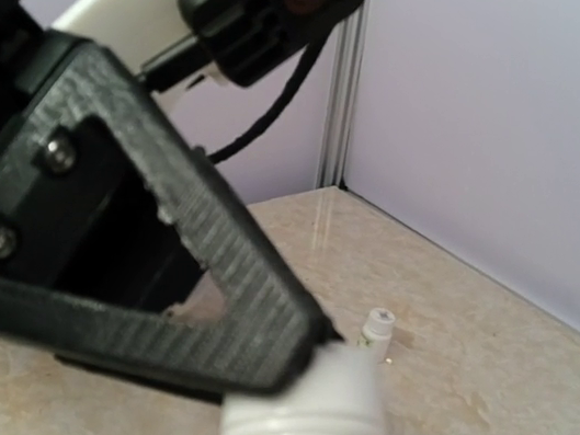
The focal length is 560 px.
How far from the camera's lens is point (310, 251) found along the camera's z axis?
722 mm

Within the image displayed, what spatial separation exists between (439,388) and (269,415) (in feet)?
1.567

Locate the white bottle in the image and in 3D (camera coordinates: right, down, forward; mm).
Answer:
[304,432], at (2, 31, 78)

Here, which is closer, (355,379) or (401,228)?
(355,379)

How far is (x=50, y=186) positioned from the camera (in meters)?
0.105

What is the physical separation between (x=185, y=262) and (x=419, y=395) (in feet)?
1.377

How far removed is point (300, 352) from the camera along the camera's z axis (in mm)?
83

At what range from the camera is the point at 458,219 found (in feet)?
2.549

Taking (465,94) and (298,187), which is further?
(298,187)

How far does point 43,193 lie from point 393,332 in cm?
52.4

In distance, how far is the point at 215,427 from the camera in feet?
1.461

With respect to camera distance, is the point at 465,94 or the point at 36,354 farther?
the point at 465,94

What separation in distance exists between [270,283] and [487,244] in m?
0.713

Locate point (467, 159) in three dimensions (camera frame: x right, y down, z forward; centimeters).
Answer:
(24.3, -8.0, 74.5)

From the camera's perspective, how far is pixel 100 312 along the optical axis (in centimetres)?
9.1

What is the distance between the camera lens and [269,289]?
0.285 feet

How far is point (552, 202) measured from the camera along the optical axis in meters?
0.655

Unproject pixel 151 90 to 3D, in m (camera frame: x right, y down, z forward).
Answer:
(-0.038, -0.035, 0.152)
